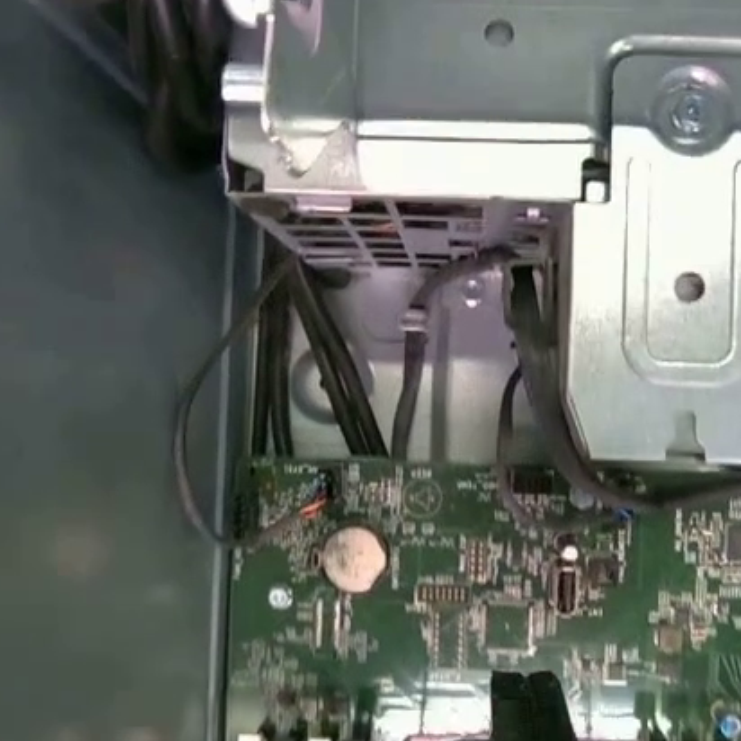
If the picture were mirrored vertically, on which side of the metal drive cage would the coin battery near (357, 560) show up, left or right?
Left.
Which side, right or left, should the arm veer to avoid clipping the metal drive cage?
Left.
